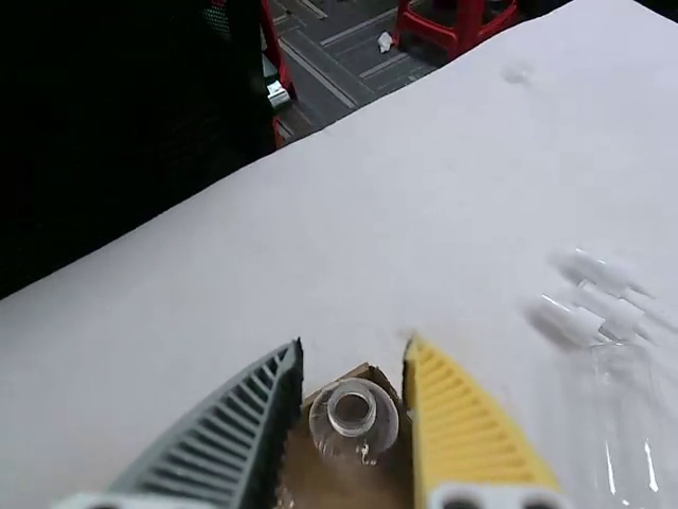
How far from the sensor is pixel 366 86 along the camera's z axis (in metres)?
1.532

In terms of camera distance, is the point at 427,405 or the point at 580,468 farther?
the point at 580,468

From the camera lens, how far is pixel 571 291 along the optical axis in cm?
33.5

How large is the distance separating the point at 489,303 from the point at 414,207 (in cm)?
9.8

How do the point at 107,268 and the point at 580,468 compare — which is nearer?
the point at 580,468

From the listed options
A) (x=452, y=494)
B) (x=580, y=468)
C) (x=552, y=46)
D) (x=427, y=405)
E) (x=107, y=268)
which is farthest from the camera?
(x=552, y=46)

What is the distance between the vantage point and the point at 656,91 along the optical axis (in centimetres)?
43.7

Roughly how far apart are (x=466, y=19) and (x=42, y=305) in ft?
4.464

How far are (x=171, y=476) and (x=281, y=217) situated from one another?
31.6 centimetres

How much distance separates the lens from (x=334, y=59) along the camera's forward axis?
1.603 m

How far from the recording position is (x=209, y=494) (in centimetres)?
7.9

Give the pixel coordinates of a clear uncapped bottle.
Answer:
(352,417)

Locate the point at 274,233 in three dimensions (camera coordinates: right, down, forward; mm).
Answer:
(-52, -18, 383)

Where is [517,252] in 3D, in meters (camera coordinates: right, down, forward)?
(0.134, -0.002, 0.362)

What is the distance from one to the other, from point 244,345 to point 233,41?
356 millimetres

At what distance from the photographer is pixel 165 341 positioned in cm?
34.2

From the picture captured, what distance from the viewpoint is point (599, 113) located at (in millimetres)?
427

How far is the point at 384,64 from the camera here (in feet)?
5.191
